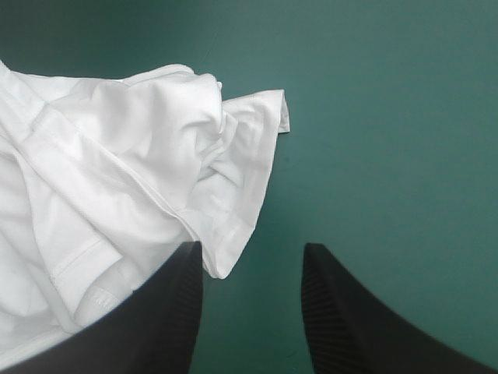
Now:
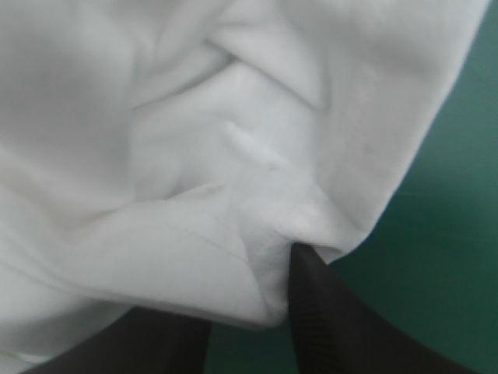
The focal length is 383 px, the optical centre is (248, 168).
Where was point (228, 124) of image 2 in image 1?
[212, 197]
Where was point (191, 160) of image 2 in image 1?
[198, 208]
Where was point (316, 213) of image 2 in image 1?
[241, 230]
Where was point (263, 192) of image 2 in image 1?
[222, 222]
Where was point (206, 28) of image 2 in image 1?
[208, 167]
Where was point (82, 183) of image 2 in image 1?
[163, 212]
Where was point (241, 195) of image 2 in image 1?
[215, 223]
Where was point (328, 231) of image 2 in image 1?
[245, 236]
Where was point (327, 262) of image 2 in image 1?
on the gripper
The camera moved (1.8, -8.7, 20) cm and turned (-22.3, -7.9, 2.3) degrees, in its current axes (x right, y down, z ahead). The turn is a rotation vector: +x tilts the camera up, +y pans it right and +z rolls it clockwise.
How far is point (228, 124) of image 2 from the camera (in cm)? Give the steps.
In image 1: (212, 197)
Lens distortion: small
Corrected for the turn = (212, 197) rotated by (22.3, 7.9, -2.3) degrees = (263, 44)
Shift in y = 44 - 124 = -80 px
Pixels from centre = 44 - 168 = -124 px
Depth = (focal length * move down - pixels from centre * move ahead) / shift = (383 * (-8.7) - (-124) * 20) / (-80) = (-3332.1 - (-2480)) / (-80) = -852.1 / (-80) = 10.7 cm
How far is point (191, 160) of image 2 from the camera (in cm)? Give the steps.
In image 1: (198, 208)
Lens distortion: small
Corrected for the turn = (198, 208) rotated by (22.3, 7.9, -2.3) degrees = (250, 57)
Shift in y = 57 - 160 = -103 px
Pixels from centre = 57 - 168 = -111 px
Depth = (focal length * move down - pixels from centre * move ahead) / shift = (383 * (-8.7) - (-111) * 20) / (-103) = (-3332.1 - (-2220)) / (-103) = -1112.1 / (-103) = 10.8 cm
